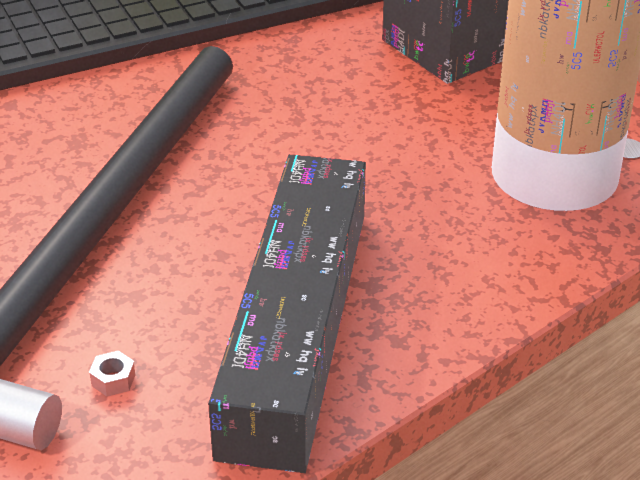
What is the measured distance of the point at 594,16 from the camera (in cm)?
67.1

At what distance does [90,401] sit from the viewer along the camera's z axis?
24.91 inches

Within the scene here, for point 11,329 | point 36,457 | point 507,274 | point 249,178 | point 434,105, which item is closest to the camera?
point 36,457

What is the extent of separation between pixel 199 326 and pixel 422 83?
270mm

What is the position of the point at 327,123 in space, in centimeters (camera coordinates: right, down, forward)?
(0.5, -7.4, 82.1)

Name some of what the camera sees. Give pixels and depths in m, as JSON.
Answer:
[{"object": "box", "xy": [289, 318], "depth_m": 0.620}]

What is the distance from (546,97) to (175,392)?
25.7cm

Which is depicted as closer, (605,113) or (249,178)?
(605,113)

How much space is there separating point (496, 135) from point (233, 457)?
10.69 inches

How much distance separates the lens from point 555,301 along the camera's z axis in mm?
690

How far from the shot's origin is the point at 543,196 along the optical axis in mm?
747

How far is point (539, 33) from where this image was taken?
0.688 meters

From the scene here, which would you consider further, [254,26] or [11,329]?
[254,26]

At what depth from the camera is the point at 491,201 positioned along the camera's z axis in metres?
0.758

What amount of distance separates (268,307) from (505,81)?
0.677 ft

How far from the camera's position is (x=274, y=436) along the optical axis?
58.4 centimetres

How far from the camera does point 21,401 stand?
0.596 metres

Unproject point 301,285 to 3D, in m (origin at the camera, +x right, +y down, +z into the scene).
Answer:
(-0.009, 0.022, 0.639)
